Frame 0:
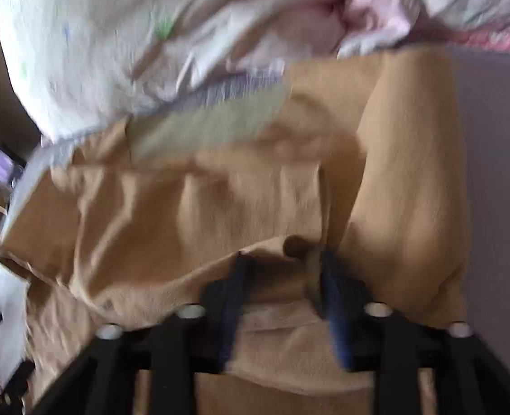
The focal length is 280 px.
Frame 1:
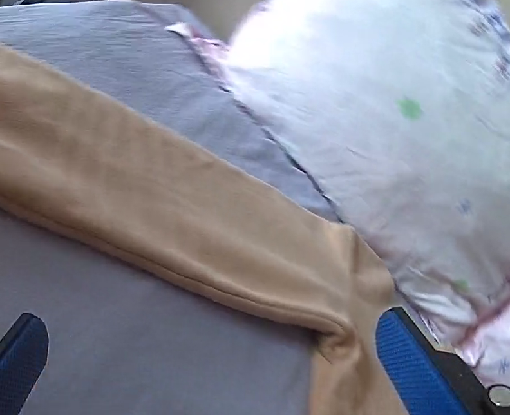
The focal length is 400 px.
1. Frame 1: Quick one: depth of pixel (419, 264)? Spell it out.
Forty-three centimetres.
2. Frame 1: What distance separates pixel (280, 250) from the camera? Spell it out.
Twenty-eight centimetres.
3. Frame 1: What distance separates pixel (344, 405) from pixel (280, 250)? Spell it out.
Twelve centimetres.
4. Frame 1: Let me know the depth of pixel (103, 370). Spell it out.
Thirteen centimetres.
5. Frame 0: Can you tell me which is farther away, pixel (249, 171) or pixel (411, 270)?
Pixel (249, 171).
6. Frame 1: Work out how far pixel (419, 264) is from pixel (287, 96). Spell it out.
Twenty-four centimetres.
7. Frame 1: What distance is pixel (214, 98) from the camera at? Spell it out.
Thirty-six centimetres.
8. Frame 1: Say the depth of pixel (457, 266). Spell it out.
Forty-four centimetres.
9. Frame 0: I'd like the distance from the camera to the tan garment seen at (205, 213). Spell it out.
Fifteen centimetres.
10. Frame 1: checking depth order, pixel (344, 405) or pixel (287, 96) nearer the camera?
Pixel (344, 405).
